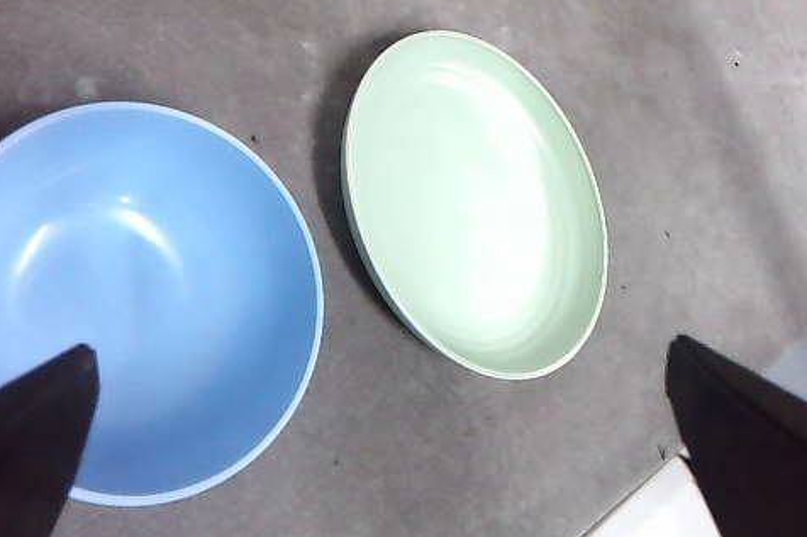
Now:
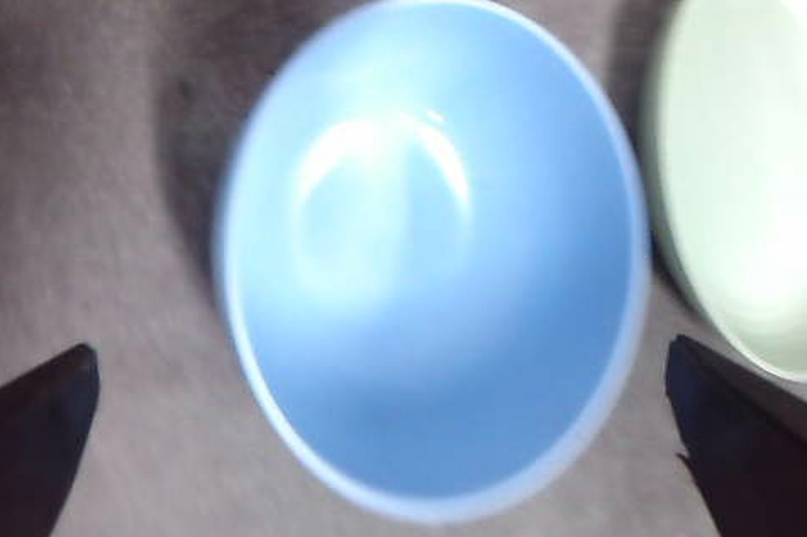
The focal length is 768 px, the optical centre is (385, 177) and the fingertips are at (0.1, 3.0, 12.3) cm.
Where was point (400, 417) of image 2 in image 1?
[132, 447]
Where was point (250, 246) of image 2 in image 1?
out of view
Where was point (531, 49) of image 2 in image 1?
[203, 140]
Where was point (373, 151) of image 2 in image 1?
[83, 240]
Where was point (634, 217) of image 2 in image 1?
[314, 260]
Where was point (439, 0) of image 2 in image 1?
[113, 108]
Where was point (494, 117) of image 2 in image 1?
[189, 199]
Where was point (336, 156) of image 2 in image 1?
[46, 247]
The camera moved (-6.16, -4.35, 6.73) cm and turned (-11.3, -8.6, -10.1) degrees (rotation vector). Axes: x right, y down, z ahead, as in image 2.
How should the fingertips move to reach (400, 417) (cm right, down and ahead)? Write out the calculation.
In image 1: (132, 447)
Lens distortion: small
Corrected for the turn = (132, 447) rotated by (11.3, 8.6, 10.1) degrees = (235, 245)
Parallax in y = 245 - 417 = -172 px
Pixels from centre = 245 - 177 = 68 px
Depth = (focal length * move down - pixels from centre * move ahead) / parallax = (768 * (-4.35) - 68 * 6.73) / (-172) = (-3340.8 - 457.64) / (-172) = -3798.44 / (-172) = 22.1 cm
Right of the camera = (x - centre x) * depth / focal length = (400 - 385) * 22.1 / 768 = 0.4 cm
Down from the camera = (y - centre y) * depth / focal length = (417 - 177) * 22.1 / 768 = 6.9 cm
Offset = (right, down, depth) - fingertips = (0.4, 6.9, 22.1) - (0.1, 3.0, 12.3) = (0.3, 3.9, 9.8) cm
Between the fingers? no
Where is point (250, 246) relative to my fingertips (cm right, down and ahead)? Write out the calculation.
In image 1: out of view, so can't triangulate
Depth ~ 21.1 cm
Right of the camera = (x - centre x) * depth / focal length = (250 - 385) * 21.1 / 768 = -3.7 cm
Down from the camera = (y - centre y) * depth / focal length = (246 - 177) * 21.1 / 768 = 1.9 cm
Offset = (right, down, depth) - fingertips = (-3.7, 1.9, 21.1) - (0.1, 3.0, 12.3) = (-3.8, -1.1, 8.8) cm
Between the fingers? no
